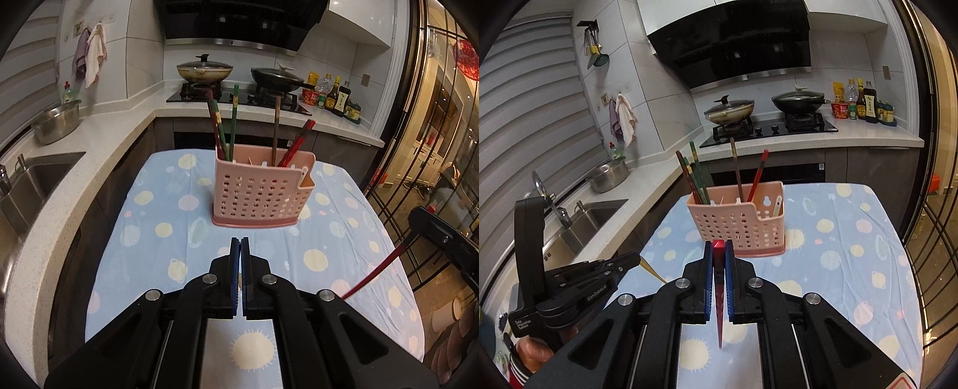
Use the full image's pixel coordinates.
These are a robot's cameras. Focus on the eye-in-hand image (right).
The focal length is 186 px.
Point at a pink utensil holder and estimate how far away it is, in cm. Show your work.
Location: (736, 227)
Edges: (695, 224), (784, 217)
Apparent size = √((784 − 695)² + (224 − 217)²) = 89 px
Physical size ≈ 17.7 cm
Depth = focal length × physical size ÷ apparent size = 186 × 17.7 ÷ 89 = 37.0 cm
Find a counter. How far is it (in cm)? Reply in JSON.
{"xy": [868, 139], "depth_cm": 60.9}
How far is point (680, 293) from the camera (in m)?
0.070
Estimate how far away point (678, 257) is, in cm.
43.9
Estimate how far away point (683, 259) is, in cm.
42.9
